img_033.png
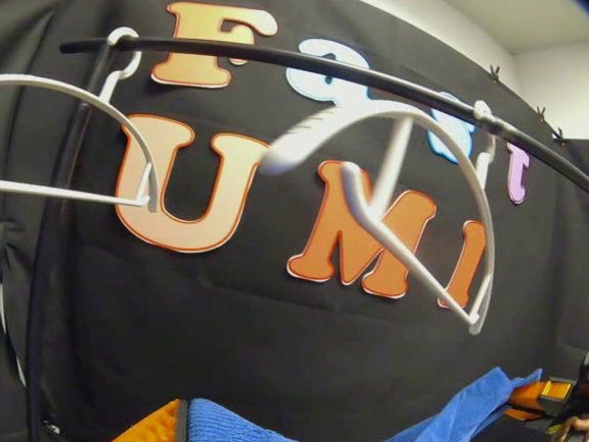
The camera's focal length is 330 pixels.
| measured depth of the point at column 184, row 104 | 25.9 inches |
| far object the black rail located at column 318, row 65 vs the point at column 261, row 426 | the point at column 261, row 426 |
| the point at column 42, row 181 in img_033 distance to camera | 22.3 inches |
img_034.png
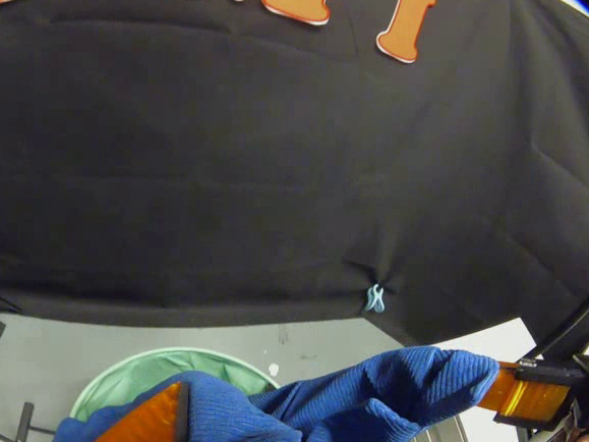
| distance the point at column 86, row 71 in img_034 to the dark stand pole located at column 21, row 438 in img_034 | 38.0 inches |
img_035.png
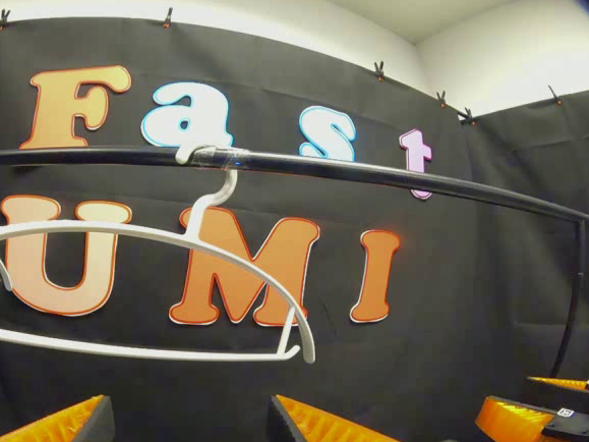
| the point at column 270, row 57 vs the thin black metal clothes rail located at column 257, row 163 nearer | the thin black metal clothes rail located at column 257, row 163 |
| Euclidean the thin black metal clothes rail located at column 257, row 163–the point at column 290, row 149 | 24.6 inches |
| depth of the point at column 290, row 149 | 33.7 inches |
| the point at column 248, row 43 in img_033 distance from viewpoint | 27.5 inches |
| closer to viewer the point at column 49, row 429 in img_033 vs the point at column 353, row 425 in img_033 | the point at column 49, row 429 in img_033 |
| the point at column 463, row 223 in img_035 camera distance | 45.0 inches |
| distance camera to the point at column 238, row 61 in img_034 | 21.6 inches |
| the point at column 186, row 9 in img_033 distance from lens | 25.5 inches |
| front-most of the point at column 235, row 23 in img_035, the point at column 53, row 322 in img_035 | the point at column 53, row 322 in img_035 |
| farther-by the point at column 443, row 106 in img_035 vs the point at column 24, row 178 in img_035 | 26.1 inches |
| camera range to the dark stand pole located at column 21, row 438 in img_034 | 15.8 inches |
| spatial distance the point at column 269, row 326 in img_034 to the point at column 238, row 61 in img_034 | 38.4 inches |
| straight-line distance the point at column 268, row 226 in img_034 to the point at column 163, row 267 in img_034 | 12.3 inches |
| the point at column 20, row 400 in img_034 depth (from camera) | 19.8 inches |
